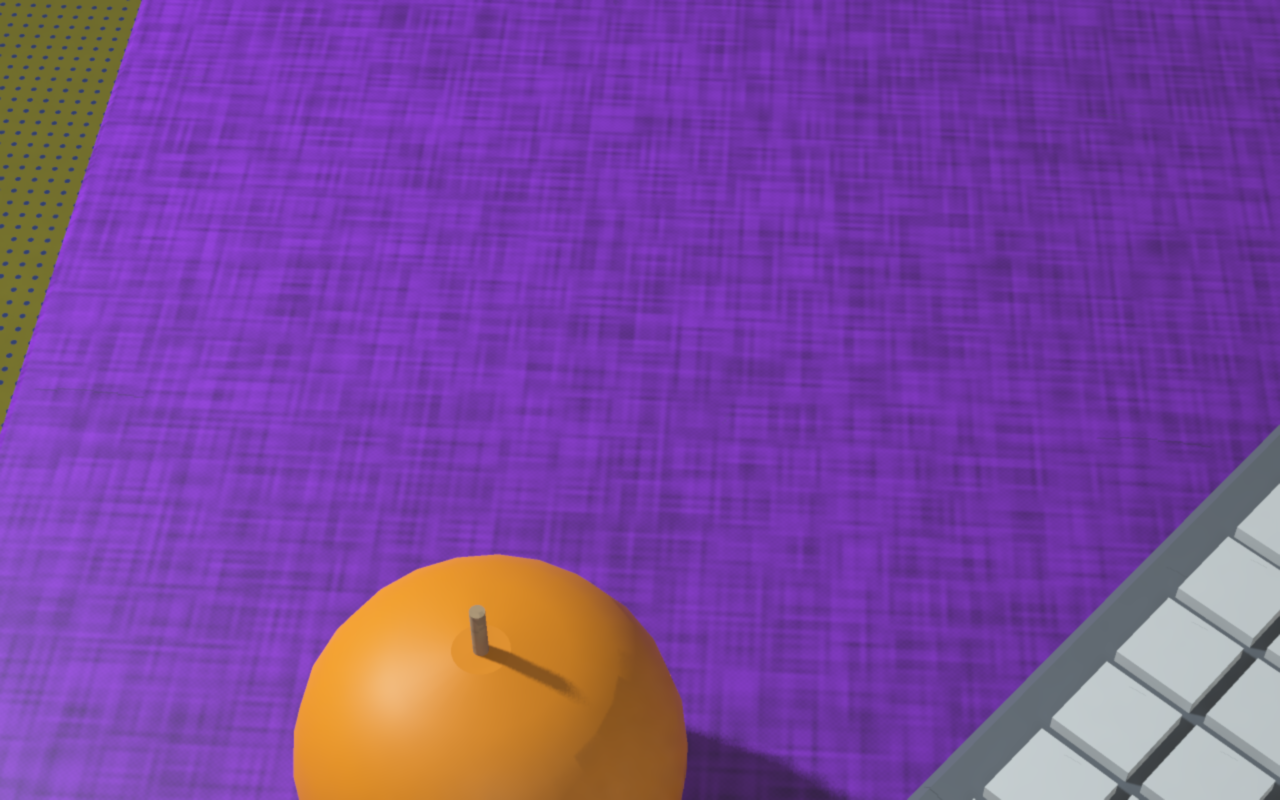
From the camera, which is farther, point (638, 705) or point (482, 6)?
point (482, 6)

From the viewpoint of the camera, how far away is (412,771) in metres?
0.33

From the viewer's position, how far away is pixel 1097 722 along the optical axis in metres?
0.38

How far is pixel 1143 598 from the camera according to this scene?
400 millimetres

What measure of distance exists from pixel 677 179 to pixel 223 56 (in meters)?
0.12

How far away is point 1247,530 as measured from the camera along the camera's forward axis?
15.99 inches

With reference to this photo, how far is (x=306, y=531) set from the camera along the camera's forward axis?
428 mm

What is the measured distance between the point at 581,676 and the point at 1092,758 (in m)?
0.10

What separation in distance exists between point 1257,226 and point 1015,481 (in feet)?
0.31

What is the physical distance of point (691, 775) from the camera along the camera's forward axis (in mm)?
392

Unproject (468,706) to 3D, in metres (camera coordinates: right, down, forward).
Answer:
(-0.026, 0.047, 0.333)

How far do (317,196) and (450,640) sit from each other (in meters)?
0.17

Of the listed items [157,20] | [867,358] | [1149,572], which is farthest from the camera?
[157,20]

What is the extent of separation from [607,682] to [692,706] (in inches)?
2.51

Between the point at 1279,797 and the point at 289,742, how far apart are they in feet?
0.57

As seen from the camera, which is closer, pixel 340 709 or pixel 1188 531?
pixel 340 709

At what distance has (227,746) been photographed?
15.61 inches

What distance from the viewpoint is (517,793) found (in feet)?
1.08

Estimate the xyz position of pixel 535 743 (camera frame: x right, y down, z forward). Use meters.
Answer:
(-0.016, 0.052, 0.332)

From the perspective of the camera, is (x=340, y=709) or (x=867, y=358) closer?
(x=340, y=709)

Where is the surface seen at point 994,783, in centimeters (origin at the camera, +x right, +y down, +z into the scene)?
(6.0, 6.5, 37.2)

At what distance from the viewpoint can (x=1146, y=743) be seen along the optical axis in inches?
14.83

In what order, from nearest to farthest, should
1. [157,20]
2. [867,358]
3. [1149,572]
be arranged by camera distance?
[1149,572], [867,358], [157,20]
